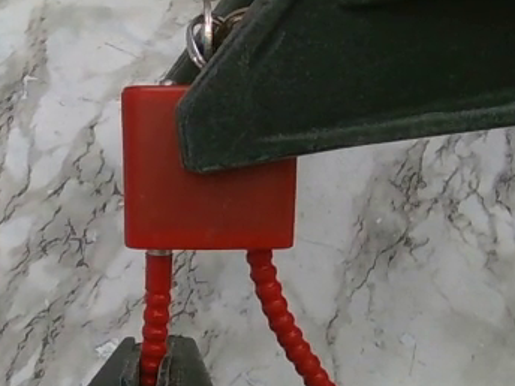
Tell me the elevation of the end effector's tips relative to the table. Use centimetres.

11.0 centimetres

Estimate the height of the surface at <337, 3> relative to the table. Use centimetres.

18.7 centimetres

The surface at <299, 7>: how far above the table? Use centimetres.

18.6 centimetres

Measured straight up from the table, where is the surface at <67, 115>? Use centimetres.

0.0 centimetres

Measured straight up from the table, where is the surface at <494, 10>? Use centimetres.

18.8 centimetres

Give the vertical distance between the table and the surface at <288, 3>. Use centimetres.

18.7 centimetres

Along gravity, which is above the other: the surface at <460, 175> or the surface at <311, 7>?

the surface at <311, 7>

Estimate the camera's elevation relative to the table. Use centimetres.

25.6 centimetres

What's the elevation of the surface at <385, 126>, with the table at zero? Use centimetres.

17.6 centimetres

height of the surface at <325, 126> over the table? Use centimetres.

17.4 centimetres

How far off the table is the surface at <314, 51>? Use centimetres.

18.2 centimetres

